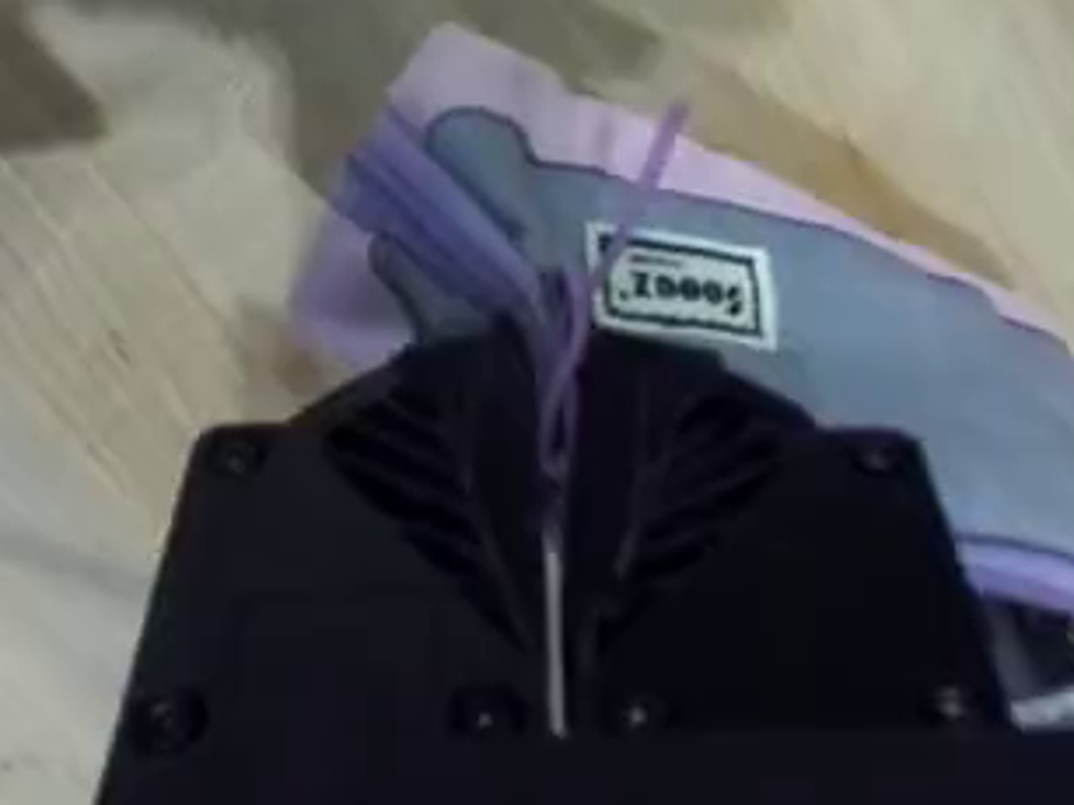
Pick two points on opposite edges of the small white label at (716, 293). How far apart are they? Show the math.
Real span ≈ 2.8 cm
Endpoints: (609, 275), (775, 303)
Span in the image = √((775 − 609)² + (303 − 275)²) = 168 px
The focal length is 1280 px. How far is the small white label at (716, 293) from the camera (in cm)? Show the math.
Depth = focal length × real span / span in the image = 1280 × 2.8 / 168 = 21.3 cm
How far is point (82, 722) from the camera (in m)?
0.33
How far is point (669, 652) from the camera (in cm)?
13.5
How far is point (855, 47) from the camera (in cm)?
33.5
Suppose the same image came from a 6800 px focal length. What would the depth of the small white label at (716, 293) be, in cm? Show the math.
Depth = focal length × real span / span in the image = 6800 × 2.8 / 168 = 113.3 cm
